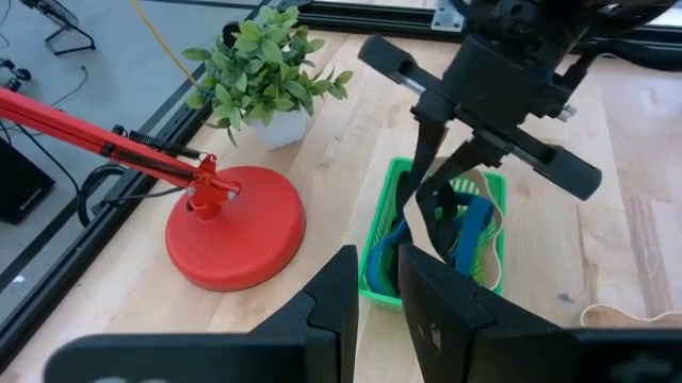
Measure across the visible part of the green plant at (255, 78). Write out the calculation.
Physical size ≈ 14.3 cm
Edge pixels: (212, 103), (323, 42)
Size in pixels = √((323 − 212)² + (103 − 42)²) = 127 px
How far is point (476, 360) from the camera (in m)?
0.06
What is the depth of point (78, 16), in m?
2.72
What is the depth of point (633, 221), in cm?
35.4
